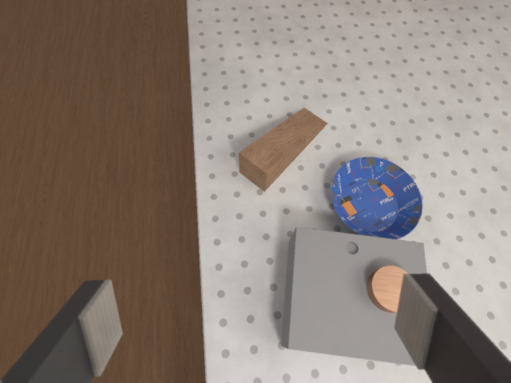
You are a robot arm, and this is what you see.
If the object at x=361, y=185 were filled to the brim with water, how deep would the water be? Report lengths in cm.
3
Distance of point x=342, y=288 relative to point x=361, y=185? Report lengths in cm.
18
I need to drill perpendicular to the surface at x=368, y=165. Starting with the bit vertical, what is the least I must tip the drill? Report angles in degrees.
55
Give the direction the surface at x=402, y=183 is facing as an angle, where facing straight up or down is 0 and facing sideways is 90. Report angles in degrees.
55
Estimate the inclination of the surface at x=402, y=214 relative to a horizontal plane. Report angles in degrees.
53
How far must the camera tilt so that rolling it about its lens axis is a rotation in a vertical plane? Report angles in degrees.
66
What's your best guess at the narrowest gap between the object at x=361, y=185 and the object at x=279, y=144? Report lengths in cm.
6
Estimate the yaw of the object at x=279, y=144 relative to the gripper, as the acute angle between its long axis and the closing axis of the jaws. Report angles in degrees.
49
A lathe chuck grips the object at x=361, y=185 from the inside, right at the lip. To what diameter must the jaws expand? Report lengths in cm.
12
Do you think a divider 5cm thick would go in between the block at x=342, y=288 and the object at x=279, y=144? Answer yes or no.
yes
